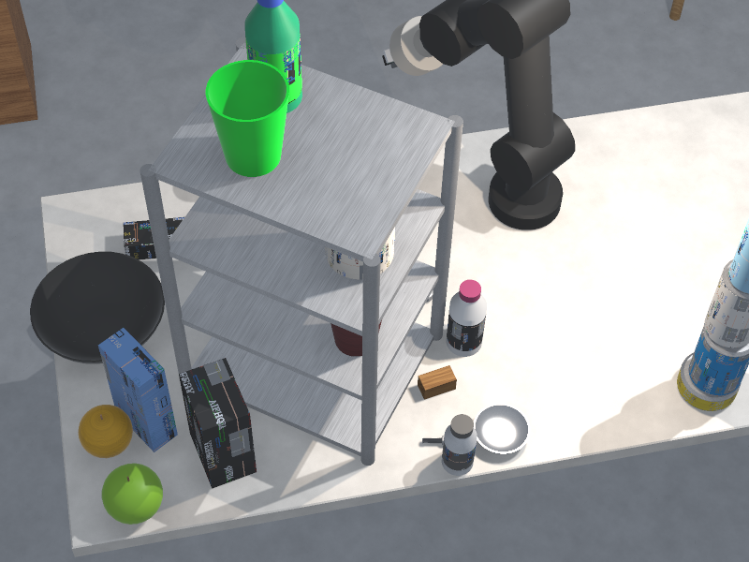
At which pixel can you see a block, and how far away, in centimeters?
(436, 382), 198.1 centimeters

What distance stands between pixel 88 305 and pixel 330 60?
5.284 ft

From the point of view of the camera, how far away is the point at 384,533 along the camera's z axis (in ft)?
9.212

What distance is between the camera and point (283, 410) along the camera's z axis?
1971 mm

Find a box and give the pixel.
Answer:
(139, 388)

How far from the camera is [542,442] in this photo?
1960 millimetres

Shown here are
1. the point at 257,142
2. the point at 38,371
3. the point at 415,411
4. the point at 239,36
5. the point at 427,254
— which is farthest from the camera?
the point at 239,36

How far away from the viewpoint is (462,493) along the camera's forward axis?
2861 mm

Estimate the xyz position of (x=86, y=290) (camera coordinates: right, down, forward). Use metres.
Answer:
(-0.422, 0.014, 2.081)

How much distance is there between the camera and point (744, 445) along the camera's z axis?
2932 millimetres

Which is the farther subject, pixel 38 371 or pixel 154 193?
pixel 38 371

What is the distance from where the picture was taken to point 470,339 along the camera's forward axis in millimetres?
2002

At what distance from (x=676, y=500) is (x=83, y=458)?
4.519ft

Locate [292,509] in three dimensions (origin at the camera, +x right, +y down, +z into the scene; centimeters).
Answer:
(-11.0, 30.5, 190.0)

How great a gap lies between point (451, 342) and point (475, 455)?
173 mm

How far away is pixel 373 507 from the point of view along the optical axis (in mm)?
2840

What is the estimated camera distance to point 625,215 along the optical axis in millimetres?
2190

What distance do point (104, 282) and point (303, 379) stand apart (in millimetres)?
338

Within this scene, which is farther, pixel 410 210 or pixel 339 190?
pixel 410 210
